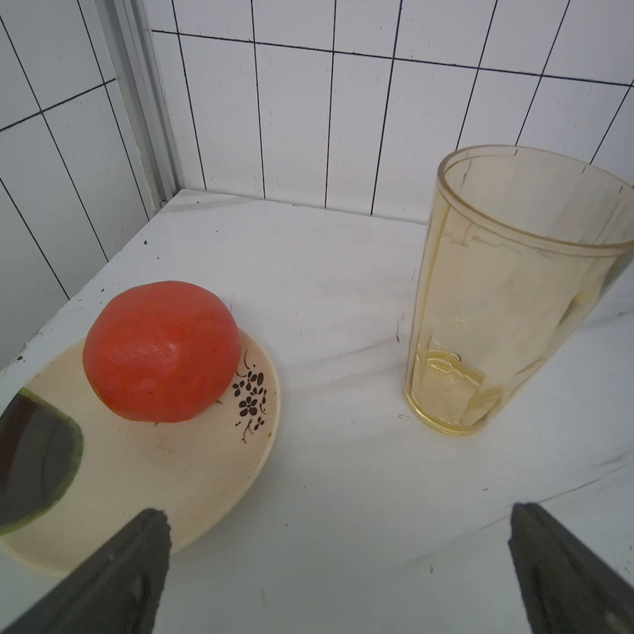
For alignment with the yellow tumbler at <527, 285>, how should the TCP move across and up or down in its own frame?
Right: 0.07 metres / up: 0.04 metres
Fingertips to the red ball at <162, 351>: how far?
Roughly 0.11 metres
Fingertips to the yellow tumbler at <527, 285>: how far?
Roughly 0.10 metres
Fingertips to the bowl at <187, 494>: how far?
Roughly 0.12 metres
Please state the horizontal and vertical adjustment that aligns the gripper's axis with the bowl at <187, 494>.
Left: 0.07 metres / down: 0.07 metres
